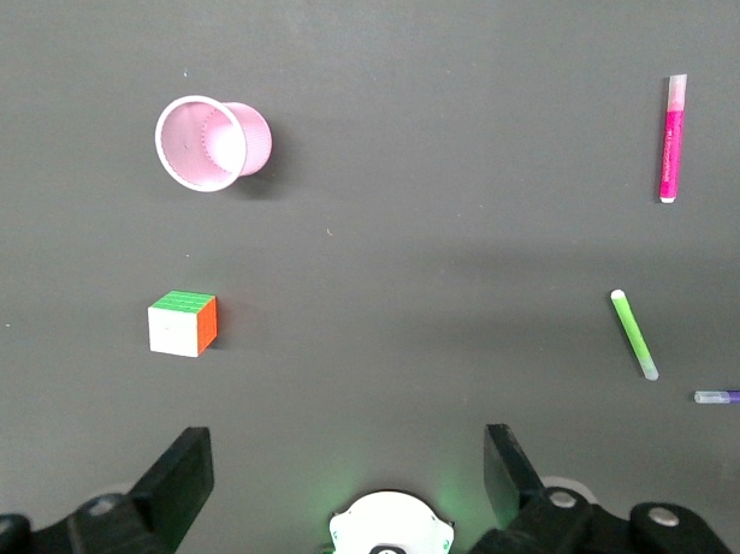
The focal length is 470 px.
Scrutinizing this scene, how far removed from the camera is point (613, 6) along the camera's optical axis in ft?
1.52

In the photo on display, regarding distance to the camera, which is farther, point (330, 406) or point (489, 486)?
point (330, 406)

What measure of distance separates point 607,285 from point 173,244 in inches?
21.27

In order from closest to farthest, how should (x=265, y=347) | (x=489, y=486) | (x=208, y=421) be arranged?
1. (x=489, y=486)
2. (x=265, y=347)
3. (x=208, y=421)

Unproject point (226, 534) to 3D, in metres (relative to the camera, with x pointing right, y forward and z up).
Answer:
(-0.234, 0.757, -0.421)

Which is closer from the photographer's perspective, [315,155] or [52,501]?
[315,155]

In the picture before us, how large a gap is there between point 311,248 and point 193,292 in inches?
6.83

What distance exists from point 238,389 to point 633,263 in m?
0.54

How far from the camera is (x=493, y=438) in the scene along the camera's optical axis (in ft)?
0.46

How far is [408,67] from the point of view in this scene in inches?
19.71

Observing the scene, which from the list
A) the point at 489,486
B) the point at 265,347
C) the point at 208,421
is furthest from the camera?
the point at 208,421

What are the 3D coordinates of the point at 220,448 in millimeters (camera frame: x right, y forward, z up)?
(-224, 699, -258)

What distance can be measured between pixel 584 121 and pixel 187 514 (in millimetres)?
522

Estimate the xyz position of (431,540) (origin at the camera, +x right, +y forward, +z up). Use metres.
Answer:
(0.088, 0.661, -0.379)

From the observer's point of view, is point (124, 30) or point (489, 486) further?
point (124, 30)

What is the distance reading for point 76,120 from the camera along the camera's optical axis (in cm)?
55.7

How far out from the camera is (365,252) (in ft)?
1.88

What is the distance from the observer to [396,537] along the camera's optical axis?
63.2 cm

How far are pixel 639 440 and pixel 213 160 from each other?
662 millimetres

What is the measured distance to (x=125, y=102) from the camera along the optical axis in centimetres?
54.4

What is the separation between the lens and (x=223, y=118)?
533mm

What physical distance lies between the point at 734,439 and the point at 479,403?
0.34m

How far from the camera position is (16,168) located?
1.920 feet
